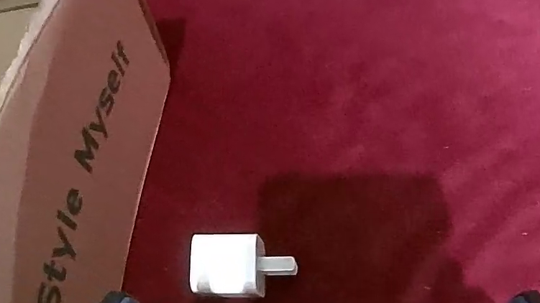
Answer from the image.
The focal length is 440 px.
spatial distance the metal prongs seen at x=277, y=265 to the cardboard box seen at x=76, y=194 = 3.6 inches
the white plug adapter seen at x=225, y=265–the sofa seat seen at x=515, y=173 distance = 6.1 inches
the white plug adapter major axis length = 1.8 inches
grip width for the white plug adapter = 1.1 inches
